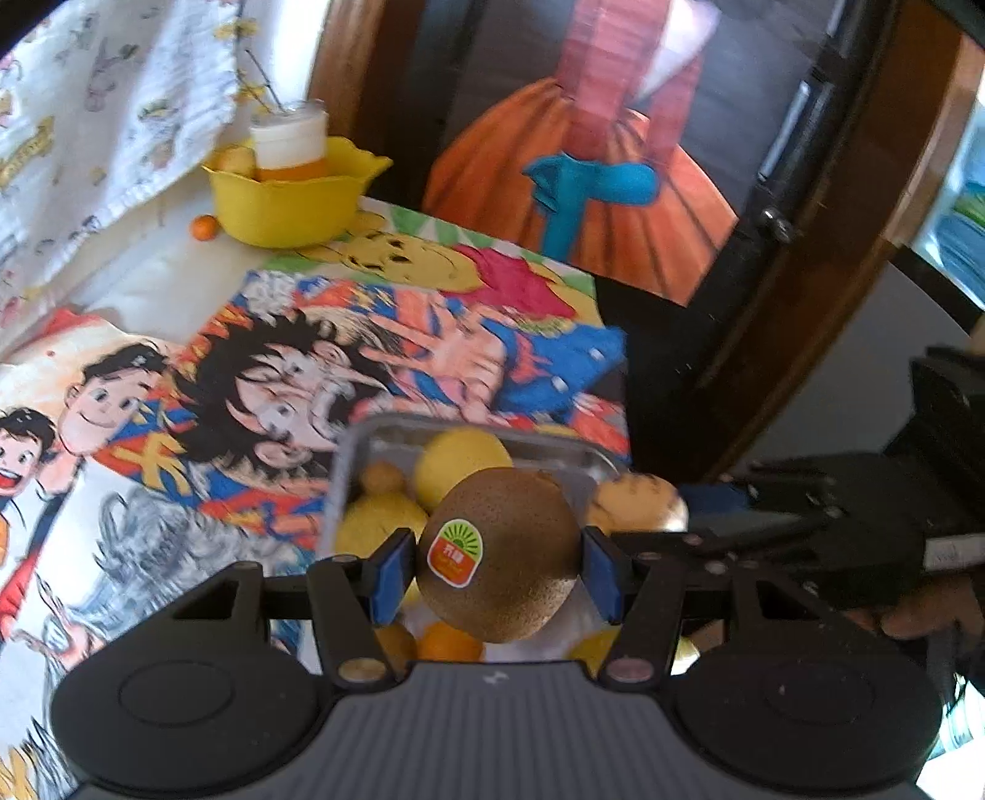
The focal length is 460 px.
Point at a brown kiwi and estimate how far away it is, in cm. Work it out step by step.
Location: (521, 517)
Edges: (462, 630), (540, 474)
Size in pixels = sqrt((540 - 462)**2 + (630 - 474)**2) = 174 px
True size ~ 5.6 cm
Distance = focal length * true size / size in pixels = 460 * 5.6 / 174 = 14.8 cm
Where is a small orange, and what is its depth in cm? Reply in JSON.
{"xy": [442, 642], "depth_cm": 19.9}
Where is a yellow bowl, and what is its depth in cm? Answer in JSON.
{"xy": [271, 212], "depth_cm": 38.7}
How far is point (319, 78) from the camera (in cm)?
44.5
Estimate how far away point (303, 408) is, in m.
0.310
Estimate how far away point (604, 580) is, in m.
0.114
